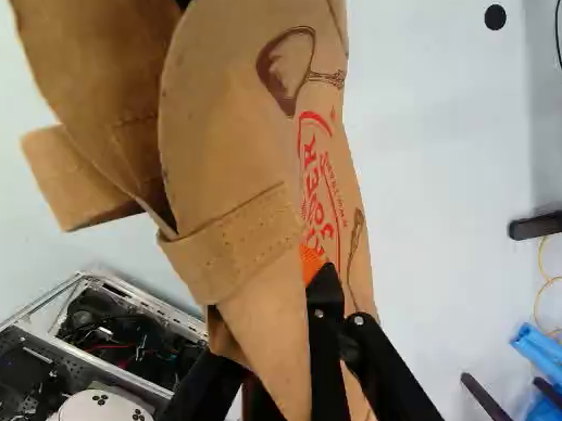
Q1. Answer this for the image: the spot at pixel [473, 7] closer to the camera than the spot at pixel [506, 329]? Reply YES or NO.
A1. YES

Q2. Answer this for the image: the spot at pixel [36, 360] closer to the camera than the spot at pixel [482, 398]? Reply YES or NO.
A2. YES

Q3. Tell me how far into the scene the spot at pixel [87, 317] sits, measured from the camera.
A3. 69.4 cm

